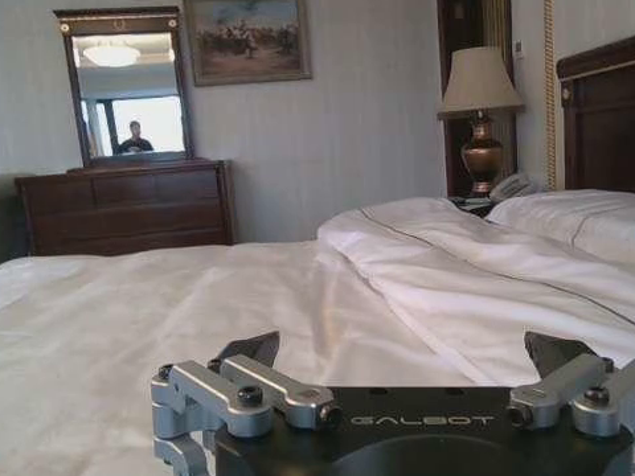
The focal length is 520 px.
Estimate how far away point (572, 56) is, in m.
2.03
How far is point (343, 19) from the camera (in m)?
3.62
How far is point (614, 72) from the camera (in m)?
1.80
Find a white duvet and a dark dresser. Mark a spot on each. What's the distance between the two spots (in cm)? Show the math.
White duvet: at (413, 292), depth ≈ 83.8 cm
Dark dresser: at (166, 205), depth ≈ 311.8 cm
Gap in the image plane ≈ 135.4 cm
Depth gap = 311.8 − 83.8 = 228.0 cm
Distance = √(gap in the image plane² + depth gap²) = √(135.4² + 228.0²) = 265.2 cm
